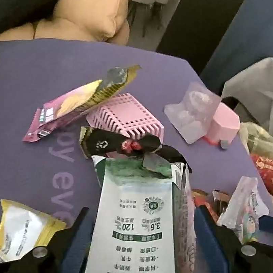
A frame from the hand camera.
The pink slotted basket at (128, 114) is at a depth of 21 cm.
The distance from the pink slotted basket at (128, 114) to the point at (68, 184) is 9 cm.
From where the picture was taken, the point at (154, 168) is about 14 cm away.
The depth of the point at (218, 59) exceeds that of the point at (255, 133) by 12 cm.
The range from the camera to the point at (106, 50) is 39 cm.
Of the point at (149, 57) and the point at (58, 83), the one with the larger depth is the point at (149, 57).
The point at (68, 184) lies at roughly 18 cm from the camera.
